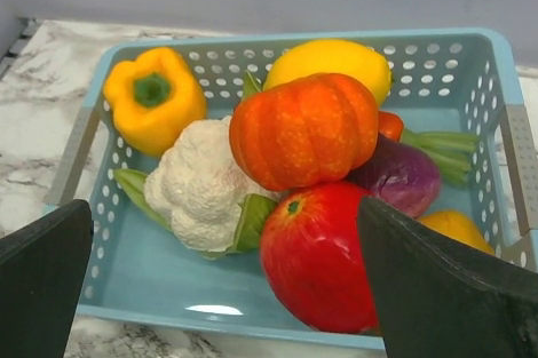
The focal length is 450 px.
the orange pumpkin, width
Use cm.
5.3 centimetres.

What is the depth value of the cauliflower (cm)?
27.9 centimetres.

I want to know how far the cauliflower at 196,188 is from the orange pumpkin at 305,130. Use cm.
8.9 centimetres.

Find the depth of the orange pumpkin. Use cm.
22.1 centimetres.

